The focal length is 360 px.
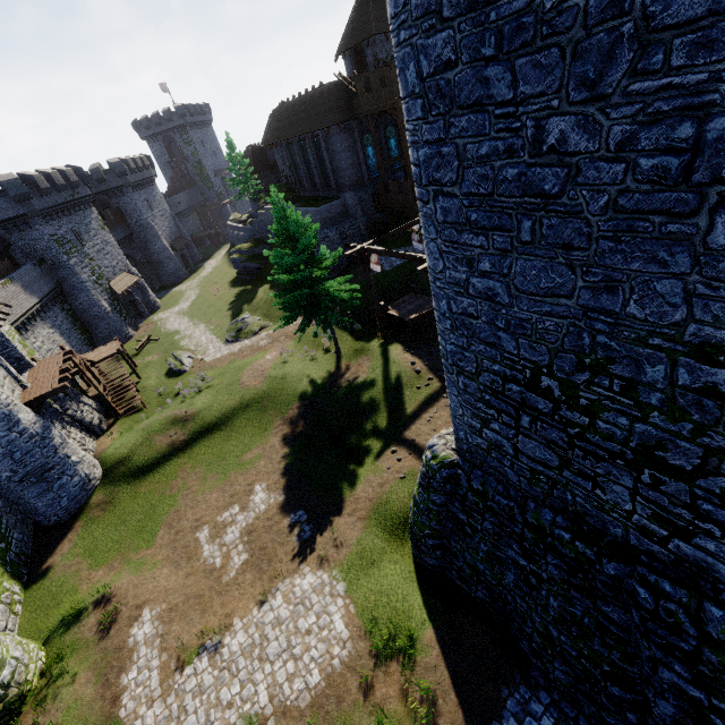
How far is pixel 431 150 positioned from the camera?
5418 millimetres

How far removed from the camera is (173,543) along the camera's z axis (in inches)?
653

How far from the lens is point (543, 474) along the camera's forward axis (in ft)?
23.7

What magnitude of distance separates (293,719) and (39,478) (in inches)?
681

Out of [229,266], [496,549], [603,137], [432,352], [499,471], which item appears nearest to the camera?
[603,137]

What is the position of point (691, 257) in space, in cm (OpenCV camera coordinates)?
(326, -104, 359)

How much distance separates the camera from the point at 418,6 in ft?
14.7

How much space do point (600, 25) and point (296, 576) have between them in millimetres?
15718

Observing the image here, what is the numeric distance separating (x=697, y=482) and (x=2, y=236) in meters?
49.9

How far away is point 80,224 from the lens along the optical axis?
39.1 meters

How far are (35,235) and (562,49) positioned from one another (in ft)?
151

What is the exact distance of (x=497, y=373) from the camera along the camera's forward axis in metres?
6.77

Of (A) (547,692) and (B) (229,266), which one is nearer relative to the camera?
(A) (547,692)

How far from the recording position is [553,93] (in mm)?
3818

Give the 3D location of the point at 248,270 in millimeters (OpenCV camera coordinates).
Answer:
(-15350, -12448, 48875)

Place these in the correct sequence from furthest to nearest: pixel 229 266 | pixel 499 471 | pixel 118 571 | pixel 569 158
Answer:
1. pixel 229 266
2. pixel 118 571
3. pixel 499 471
4. pixel 569 158

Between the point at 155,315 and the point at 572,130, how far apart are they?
5113cm

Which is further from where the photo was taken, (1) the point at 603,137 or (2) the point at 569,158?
(2) the point at 569,158

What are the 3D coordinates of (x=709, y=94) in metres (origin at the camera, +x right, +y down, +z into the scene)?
(2.84, -2.19, 2.96)

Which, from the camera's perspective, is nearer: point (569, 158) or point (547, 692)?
point (569, 158)

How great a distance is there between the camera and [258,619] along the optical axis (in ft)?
41.1

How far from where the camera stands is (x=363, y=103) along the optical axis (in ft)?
103

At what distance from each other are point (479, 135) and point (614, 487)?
18.9 feet
